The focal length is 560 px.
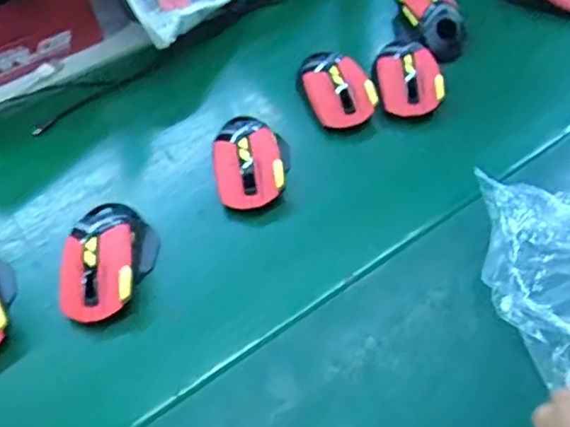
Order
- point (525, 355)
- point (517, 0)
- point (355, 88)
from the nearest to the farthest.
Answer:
point (525, 355) < point (355, 88) < point (517, 0)

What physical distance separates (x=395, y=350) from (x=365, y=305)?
0.041m

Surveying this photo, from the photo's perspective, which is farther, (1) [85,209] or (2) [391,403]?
(1) [85,209]

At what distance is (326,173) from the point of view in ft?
1.883

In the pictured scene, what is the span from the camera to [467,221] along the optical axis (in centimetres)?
45.9

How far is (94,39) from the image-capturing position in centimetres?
67.7

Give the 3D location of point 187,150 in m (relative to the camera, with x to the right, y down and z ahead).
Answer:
(-0.099, -0.064, 0.573)

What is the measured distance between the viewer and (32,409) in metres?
0.433

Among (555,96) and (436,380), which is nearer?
(436,380)

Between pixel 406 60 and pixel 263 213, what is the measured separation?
0.230 metres

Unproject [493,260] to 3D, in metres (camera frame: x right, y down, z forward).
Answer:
(0.162, 0.037, 0.438)

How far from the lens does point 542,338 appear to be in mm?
409

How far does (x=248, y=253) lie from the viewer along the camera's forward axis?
0.507m

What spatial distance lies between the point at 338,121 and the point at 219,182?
13.7 centimetres

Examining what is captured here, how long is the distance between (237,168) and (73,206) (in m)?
0.161

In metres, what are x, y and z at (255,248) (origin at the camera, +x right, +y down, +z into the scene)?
(-0.026, 0.032, 0.509)

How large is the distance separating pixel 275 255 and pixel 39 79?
1.141 ft

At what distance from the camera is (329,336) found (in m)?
0.438

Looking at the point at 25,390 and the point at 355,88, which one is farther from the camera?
the point at 355,88

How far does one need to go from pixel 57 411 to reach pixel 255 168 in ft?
0.849

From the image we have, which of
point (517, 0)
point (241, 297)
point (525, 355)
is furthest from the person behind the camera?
point (517, 0)

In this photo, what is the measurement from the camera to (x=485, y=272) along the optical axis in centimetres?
44.2

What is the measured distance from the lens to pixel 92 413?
16.97 inches
